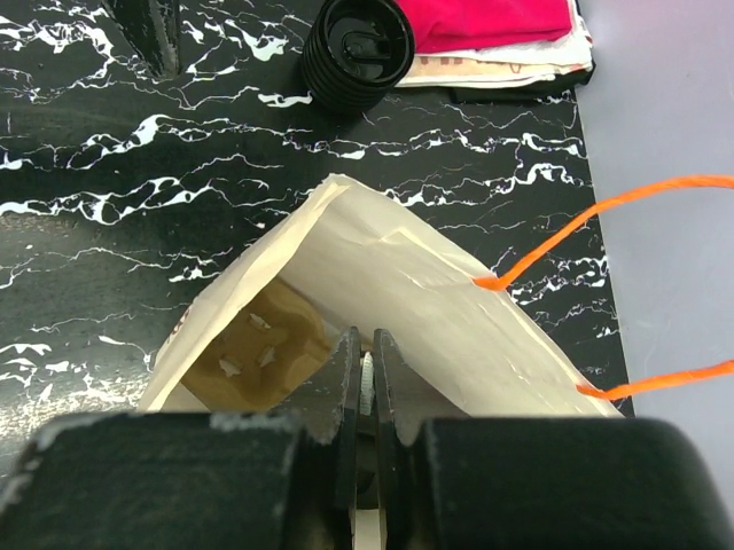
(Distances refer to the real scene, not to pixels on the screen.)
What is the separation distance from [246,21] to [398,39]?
0.147 meters

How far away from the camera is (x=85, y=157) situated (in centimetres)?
35.7

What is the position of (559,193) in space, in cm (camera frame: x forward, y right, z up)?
(56.9, 23.8, 11.0)

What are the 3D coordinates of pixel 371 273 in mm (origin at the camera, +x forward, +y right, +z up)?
(235, 0, 3)

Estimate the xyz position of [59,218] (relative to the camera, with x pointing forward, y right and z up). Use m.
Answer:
(0.346, -0.243, 0.048)

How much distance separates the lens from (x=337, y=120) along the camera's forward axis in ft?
1.478

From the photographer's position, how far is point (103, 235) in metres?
0.357

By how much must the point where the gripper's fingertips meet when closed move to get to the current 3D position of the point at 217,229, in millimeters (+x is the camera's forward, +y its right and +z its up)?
(245, -134, 63)

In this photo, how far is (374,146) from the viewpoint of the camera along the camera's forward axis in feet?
1.529

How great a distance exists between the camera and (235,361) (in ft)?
1.259

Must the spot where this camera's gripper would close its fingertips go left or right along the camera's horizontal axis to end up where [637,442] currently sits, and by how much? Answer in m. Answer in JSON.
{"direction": "right", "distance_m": 0.021}

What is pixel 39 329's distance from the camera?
0.334 meters

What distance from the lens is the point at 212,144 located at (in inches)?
15.71

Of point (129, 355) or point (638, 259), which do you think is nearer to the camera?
point (129, 355)

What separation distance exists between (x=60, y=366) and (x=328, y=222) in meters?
0.275

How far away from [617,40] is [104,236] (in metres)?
0.597

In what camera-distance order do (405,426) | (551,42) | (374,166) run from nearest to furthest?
(405,426)
(374,166)
(551,42)

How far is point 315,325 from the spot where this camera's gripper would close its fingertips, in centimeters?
24.5

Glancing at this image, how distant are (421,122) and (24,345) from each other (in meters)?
0.417

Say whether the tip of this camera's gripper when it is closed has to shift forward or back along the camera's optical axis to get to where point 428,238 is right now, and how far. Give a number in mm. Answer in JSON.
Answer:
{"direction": "forward", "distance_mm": 27}

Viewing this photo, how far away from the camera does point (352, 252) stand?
219mm

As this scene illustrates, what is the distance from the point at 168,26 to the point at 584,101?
1.972 ft

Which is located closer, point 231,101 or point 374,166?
point 231,101

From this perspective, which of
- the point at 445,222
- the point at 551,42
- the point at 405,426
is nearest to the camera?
the point at 405,426

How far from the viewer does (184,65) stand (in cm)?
39.4

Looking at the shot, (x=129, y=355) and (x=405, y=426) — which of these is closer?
(x=405, y=426)

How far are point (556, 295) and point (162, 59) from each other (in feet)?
1.703
